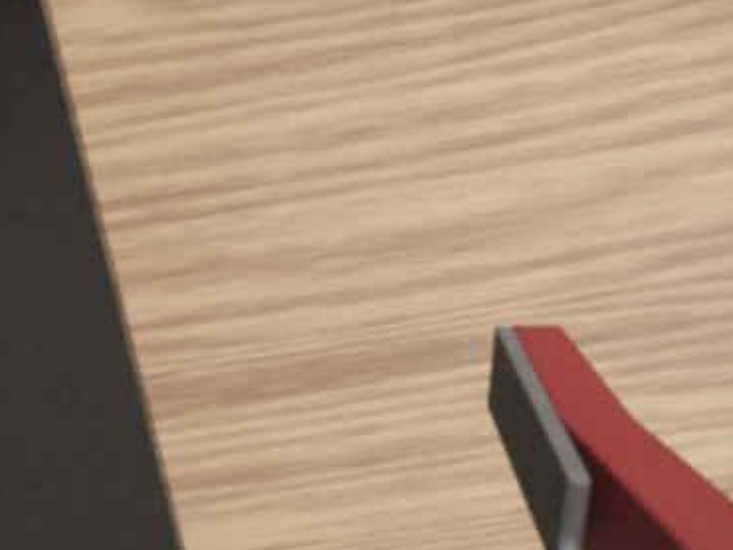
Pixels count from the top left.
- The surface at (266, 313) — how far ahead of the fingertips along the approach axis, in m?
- About 0.092 m.
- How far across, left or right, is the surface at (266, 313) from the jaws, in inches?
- Best guess: 0.6 in right.
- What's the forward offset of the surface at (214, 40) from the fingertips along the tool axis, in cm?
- About 9.2 cm.
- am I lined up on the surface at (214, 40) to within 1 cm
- No.
